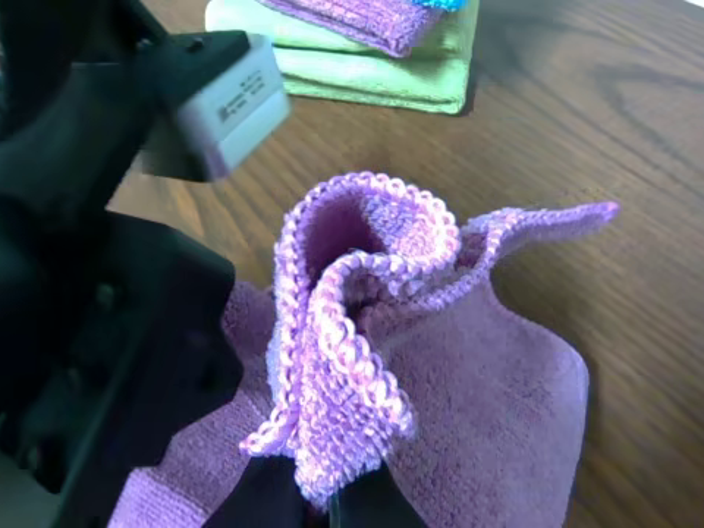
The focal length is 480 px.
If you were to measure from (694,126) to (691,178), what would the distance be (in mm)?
39

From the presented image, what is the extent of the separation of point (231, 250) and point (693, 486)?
22.7cm

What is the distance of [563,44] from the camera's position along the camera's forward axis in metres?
0.323

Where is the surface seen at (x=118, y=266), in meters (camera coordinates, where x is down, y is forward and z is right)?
(0.000, 0.093, -0.048)

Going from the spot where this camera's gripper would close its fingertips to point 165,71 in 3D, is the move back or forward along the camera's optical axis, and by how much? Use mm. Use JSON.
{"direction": "forward", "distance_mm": 20}

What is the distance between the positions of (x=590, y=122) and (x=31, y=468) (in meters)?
0.310

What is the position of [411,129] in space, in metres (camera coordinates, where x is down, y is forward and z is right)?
(-0.081, 0.292, 0.035)

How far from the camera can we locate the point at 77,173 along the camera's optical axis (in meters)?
0.097

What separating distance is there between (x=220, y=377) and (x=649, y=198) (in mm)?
235

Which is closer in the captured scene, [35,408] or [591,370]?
[35,408]

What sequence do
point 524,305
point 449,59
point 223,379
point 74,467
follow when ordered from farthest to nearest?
point 449,59 > point 524,305 > point 223,379 > point 74,467

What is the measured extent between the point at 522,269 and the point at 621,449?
87 mm

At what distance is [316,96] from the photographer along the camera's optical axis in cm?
30.4

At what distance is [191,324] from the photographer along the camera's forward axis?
9.3 centimetres

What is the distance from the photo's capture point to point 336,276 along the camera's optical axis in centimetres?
8.1

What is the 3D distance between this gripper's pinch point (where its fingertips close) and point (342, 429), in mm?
23

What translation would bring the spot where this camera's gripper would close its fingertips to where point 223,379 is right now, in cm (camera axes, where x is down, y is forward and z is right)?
(0.5, 6.7, -3.7)

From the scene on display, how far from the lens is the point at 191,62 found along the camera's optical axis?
0.116 m

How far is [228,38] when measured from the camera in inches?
4.87

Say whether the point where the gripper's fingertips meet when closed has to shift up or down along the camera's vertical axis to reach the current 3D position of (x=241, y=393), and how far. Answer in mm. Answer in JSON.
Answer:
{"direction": "down", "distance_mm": 22}

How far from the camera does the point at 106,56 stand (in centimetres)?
11.8

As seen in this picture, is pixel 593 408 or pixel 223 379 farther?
pixel 593 408

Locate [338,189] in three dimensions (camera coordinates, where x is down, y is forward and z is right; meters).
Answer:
(-0.015, 0.095, -0.003)

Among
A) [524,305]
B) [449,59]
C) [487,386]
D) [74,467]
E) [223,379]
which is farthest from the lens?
[449,59]

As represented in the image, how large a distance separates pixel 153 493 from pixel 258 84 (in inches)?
6.22

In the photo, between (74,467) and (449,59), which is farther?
(449,59)

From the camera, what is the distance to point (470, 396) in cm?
20.1
